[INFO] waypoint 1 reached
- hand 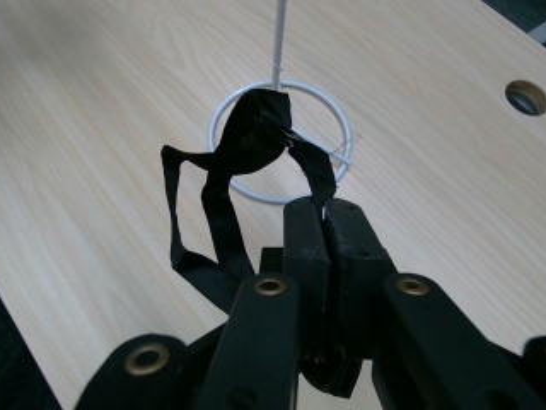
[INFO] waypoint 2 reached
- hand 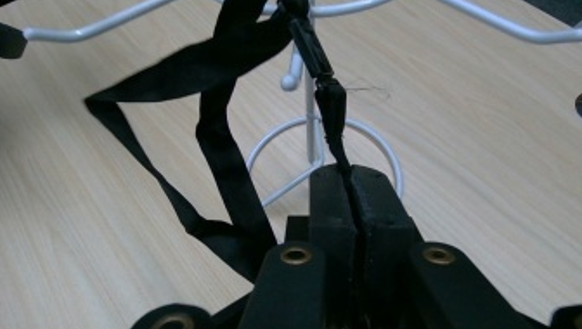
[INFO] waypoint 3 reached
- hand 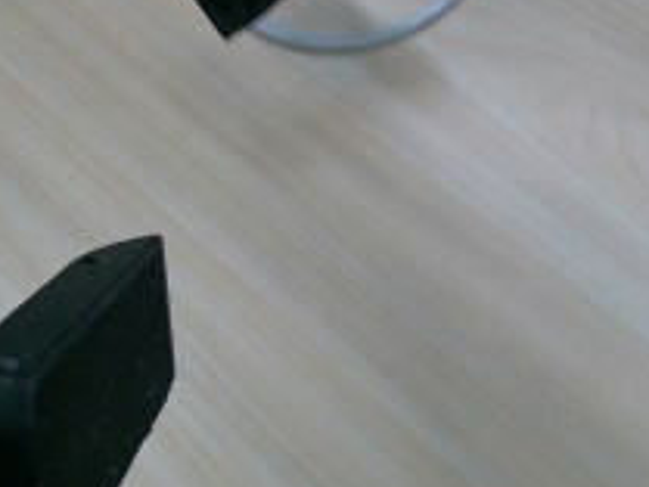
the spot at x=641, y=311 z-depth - 24.2 centimetres
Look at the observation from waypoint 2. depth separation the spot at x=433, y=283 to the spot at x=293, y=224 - 3.3 centimetres
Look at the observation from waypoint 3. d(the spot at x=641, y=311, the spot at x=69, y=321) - 22.2 centimetres
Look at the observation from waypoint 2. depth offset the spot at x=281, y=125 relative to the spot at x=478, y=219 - 5.2 centimetres
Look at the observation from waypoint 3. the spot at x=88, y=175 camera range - 29.8 centimetres
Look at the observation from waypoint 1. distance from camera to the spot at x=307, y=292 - 8.0 centimetres
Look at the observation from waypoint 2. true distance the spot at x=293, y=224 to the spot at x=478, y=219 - 25.8 centimetres
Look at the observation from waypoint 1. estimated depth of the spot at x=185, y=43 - 40.2 centimetres
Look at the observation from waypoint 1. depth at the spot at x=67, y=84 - 37.5 centimetres
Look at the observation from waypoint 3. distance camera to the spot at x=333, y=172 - 27.9 centimetres
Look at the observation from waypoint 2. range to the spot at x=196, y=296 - 28.3 centimetres
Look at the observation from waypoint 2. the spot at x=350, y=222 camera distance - 8.1 centimetres
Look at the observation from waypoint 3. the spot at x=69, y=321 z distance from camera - 7.4 centimetres
